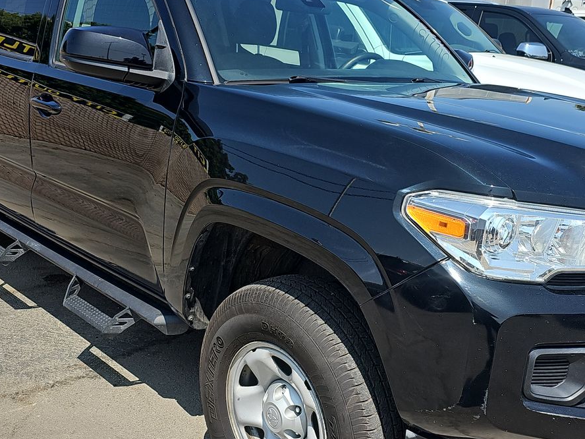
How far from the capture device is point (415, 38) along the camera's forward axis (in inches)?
146

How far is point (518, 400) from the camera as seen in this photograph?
6.22ft

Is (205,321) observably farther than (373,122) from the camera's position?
Yes

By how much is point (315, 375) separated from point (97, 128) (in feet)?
4.95

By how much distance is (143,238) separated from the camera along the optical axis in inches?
116

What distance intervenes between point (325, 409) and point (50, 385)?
1819mm

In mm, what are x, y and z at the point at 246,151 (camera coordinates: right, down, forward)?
(-148, -220, 2427)

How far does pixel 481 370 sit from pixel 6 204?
3027 mm

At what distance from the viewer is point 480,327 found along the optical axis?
1.86 m

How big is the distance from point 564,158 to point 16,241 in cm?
307

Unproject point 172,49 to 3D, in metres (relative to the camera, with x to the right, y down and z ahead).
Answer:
(-0.45, -0.64, 2.83)

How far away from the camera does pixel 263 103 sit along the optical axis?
97.9 inches

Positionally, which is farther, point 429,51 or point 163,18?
point 429,51

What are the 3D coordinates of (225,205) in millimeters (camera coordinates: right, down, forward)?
(-216, -43, 2447)

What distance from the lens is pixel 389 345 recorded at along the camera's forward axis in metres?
2.00

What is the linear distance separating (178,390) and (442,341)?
6.27ft

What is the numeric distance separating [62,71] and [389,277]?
208 cm

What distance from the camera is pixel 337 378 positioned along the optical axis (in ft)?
6.98

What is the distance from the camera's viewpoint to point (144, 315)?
295 cm

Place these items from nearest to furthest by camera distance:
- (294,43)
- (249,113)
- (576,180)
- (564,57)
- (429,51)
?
(576,180)
(249,113)
(294,43)
(429,51)
(564,57)

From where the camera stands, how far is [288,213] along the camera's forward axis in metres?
2.24

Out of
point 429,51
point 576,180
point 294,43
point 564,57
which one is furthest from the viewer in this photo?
point 564,57

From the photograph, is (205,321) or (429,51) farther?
(429,51)
